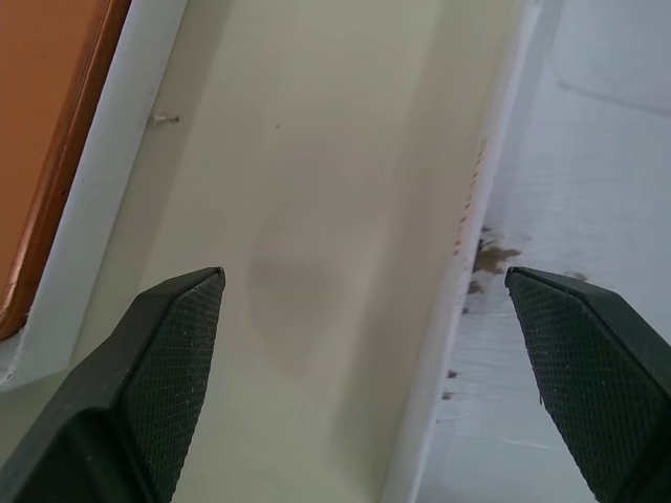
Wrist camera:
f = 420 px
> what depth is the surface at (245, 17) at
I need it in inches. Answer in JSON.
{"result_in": 4.8}
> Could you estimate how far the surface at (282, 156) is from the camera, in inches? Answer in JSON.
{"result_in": 4.7}
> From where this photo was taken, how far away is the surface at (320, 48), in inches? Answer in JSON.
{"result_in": 4.8}
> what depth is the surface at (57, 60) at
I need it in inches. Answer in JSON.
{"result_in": 3.8}
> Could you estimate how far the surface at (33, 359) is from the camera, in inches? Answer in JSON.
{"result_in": 3.7}
